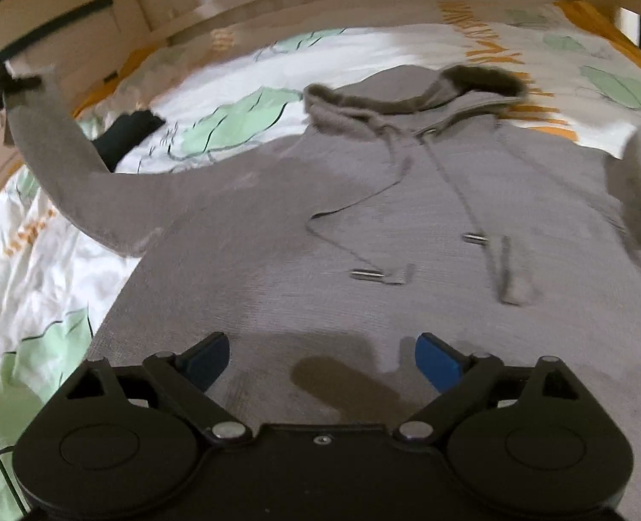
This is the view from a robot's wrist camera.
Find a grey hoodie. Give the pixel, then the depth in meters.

[363, 223], 0.22 meters

